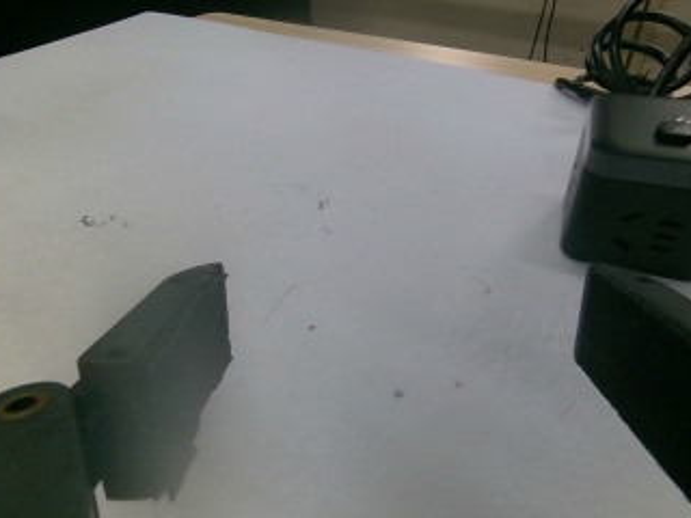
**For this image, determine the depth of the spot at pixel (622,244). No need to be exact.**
20 centimetres.

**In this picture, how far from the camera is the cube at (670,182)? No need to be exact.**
17 centimetres.

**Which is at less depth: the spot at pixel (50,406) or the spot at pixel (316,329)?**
The spot at pixel (50,406).

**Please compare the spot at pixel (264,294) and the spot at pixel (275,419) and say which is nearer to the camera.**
The spot at pixel (275,419).

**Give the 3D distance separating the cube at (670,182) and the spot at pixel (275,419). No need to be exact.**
17 centimetres.

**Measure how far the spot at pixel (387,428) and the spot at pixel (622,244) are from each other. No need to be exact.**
13 centimetres.

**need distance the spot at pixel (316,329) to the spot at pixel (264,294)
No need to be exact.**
3 centimetres.

